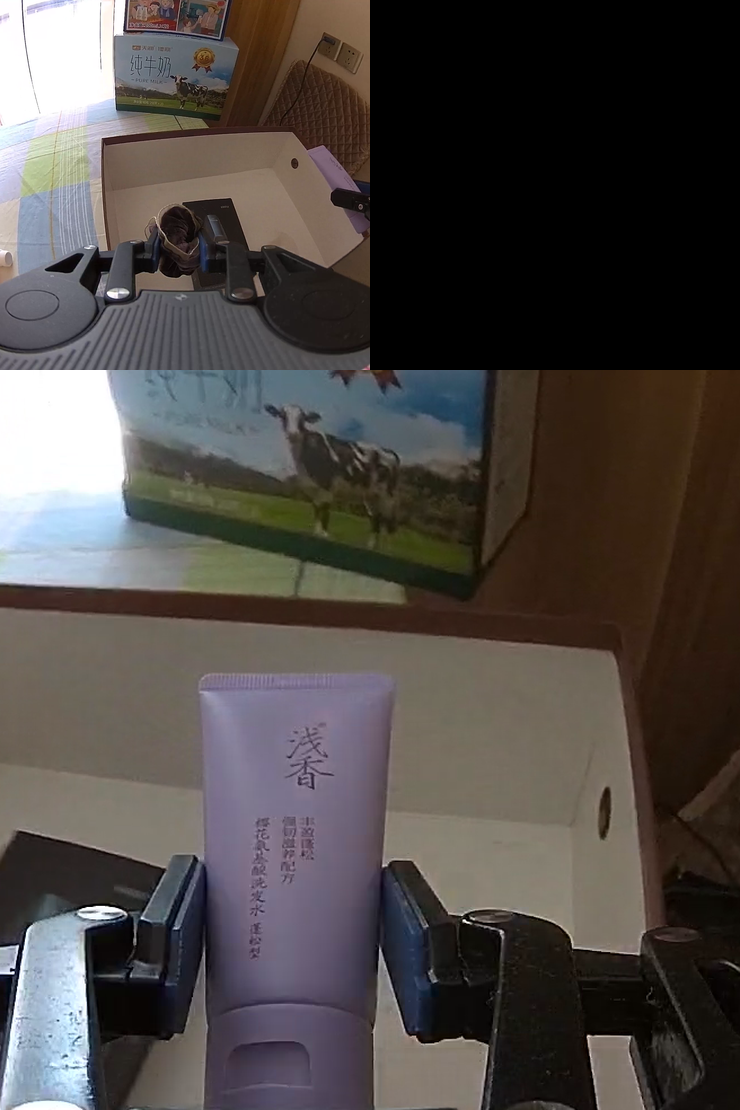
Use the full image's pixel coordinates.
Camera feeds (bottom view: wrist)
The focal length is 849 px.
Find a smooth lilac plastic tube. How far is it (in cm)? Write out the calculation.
Pixel: (293, 799)
Edge pixels: (207, 892), (378, 892)
Apparent span = 378 - 207 = 171 px
Actual span ≈ 2.5 cm
Depth = focal length · actual span / apparent span = 849 · 2.5 / 171 = 12.4 cm
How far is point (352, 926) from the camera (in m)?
0.119
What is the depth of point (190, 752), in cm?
38.6
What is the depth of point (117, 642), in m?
0.350
